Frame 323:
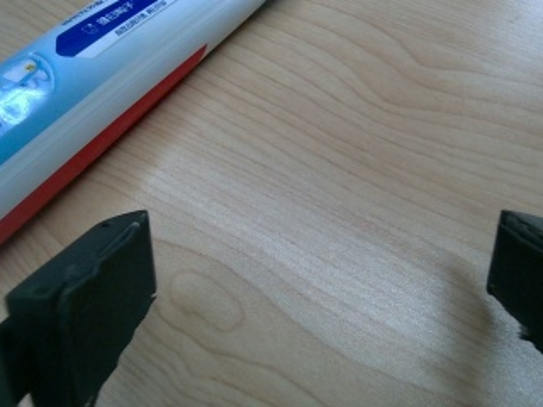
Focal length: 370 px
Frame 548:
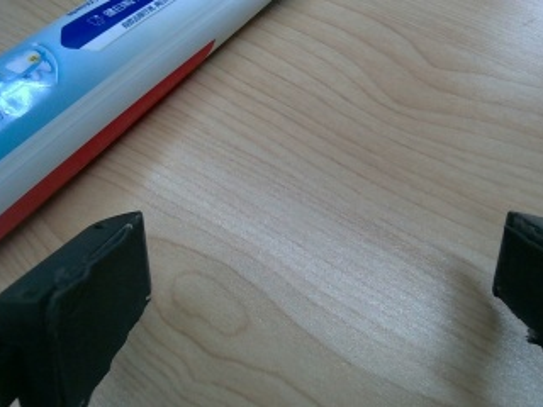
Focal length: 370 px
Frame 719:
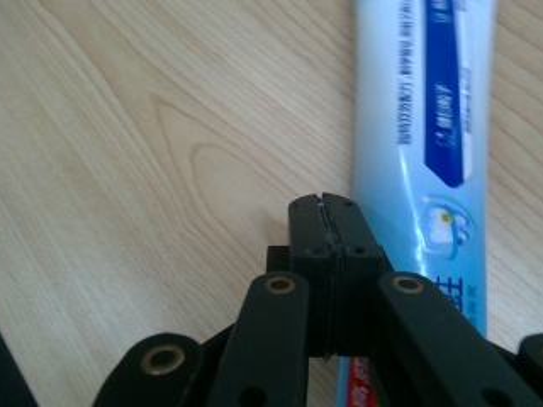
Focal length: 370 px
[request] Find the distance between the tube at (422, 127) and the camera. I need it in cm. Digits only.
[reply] 11.2
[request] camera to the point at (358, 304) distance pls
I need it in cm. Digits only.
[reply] 7.5
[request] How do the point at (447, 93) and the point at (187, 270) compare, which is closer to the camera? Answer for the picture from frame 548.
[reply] point at (187, 270)
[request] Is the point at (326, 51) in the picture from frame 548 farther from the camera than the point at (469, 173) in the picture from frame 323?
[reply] yes
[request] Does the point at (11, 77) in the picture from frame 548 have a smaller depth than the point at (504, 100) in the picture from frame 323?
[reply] yes
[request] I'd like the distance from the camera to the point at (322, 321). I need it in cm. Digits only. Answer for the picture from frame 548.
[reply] 10.3
